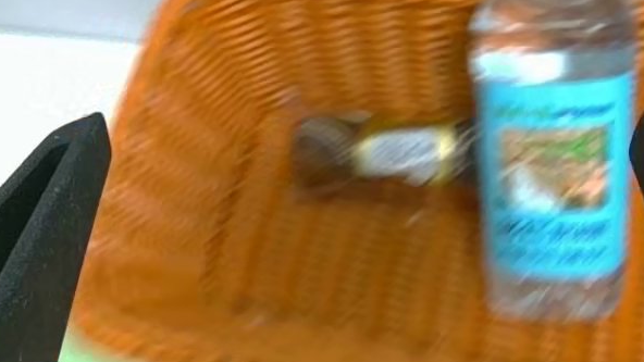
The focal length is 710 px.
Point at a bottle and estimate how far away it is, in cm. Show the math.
Location: (555, 15)
Edges: (475, 99), (633, 99)
Span in the image = 633 − 475 = 158 px
True span ≈ 6.3 cm
Distance = focal length × true span ÷ span in the image = 710 × 6.3 ÷ 158 = 28.3 cm
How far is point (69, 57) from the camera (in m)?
0.471
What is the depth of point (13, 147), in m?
0.445
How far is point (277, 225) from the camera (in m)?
0.384
